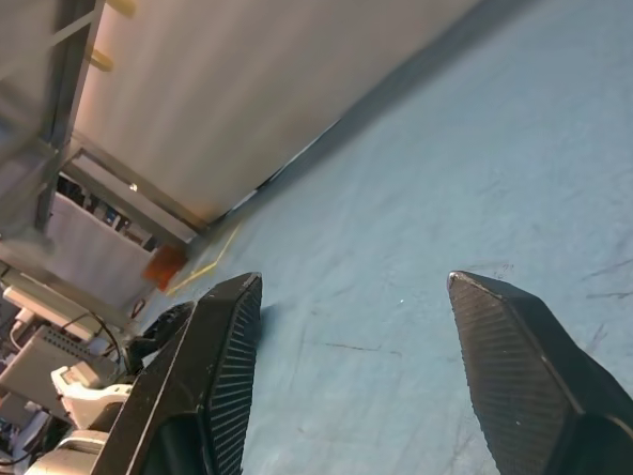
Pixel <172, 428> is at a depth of 60 millimetres.
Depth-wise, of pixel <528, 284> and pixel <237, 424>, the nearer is pixel <237, 424>.
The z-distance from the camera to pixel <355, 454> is 212 millimetres.
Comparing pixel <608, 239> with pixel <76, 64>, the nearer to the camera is pixel <608, 239>.
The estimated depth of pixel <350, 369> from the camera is 258 millimetres.
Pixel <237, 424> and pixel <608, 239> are 170 millimetres apart.
